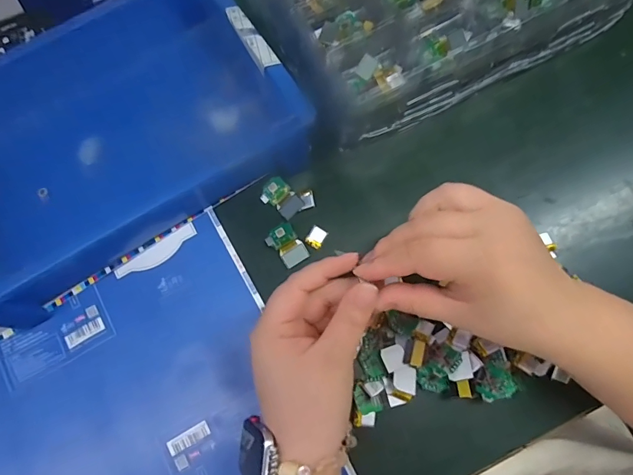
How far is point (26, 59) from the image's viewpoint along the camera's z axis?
1.321ft

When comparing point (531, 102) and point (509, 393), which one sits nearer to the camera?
point (509, 393)

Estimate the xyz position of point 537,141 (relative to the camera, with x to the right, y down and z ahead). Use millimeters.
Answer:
(200, -87, 378)

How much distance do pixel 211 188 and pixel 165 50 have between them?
17.6 cm

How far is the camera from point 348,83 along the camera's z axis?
0.351 m

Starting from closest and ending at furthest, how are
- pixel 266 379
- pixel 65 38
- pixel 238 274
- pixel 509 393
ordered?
pixel 266 379, pixel 509 393, pixel 238 274, pixel 65 38

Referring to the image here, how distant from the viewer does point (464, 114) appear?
0.386 m

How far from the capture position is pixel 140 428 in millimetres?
332

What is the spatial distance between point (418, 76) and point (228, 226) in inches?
8.09

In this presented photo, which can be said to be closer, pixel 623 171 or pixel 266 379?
pixel 266 379

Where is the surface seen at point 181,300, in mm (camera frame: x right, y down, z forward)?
(-113, 53, 350)

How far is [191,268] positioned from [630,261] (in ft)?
1.211

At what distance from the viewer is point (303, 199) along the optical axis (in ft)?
1.205

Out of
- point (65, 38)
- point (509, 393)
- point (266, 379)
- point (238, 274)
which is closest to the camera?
point (266, 379)

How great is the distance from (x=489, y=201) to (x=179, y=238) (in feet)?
0.823

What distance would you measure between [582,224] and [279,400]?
0.295 meters

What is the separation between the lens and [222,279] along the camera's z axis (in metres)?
0.351

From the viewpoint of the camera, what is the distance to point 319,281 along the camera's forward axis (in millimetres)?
265

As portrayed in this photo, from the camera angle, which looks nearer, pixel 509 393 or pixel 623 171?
pixel 509 393

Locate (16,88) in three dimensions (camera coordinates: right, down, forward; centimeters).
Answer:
(-28.5, -14.2, 39.5)

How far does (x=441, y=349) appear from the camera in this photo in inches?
12.79

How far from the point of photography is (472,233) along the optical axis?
0.761ft

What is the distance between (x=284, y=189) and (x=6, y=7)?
1.303 feet
